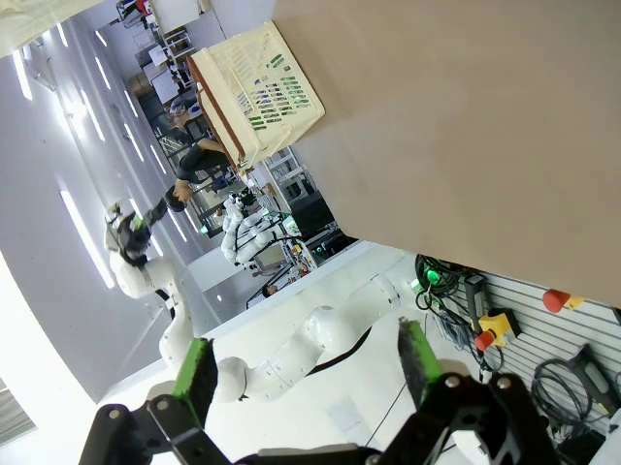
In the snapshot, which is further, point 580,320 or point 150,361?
point 150,361

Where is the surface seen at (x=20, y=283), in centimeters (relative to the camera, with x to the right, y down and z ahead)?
(-192.6, 29.1, 171.5)

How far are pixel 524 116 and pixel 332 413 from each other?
171.9cm

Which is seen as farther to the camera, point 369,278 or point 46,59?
point 46,59

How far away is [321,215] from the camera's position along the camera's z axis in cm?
365.8

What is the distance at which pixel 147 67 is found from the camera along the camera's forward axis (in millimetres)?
5459

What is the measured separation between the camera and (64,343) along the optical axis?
6.295 feet

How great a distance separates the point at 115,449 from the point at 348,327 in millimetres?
842

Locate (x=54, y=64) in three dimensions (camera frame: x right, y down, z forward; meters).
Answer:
(-3.503, -2.410, 3.368)

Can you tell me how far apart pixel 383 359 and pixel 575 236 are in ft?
5.193

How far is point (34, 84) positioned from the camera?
106.65 inches

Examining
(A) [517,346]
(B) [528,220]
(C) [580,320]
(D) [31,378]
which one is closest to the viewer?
(B) [528,220]

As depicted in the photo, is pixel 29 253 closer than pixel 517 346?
No

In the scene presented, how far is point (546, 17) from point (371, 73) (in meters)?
0.315

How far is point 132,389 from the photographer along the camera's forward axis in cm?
181.3

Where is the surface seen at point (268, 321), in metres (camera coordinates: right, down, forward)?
(-0.240, 0.467, 1.936)

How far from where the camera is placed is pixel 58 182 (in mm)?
2814

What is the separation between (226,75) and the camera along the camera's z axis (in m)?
0.647

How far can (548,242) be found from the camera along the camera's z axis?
33.0cm

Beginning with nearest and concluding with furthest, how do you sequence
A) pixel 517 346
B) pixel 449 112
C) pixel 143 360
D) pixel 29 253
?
pixel 449 112, pixel 517 346, pixel 29 253, pixel 143 360

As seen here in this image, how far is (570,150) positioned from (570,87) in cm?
6.1

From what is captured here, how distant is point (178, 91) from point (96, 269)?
404.1 centimetres

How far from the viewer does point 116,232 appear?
84.1 cm
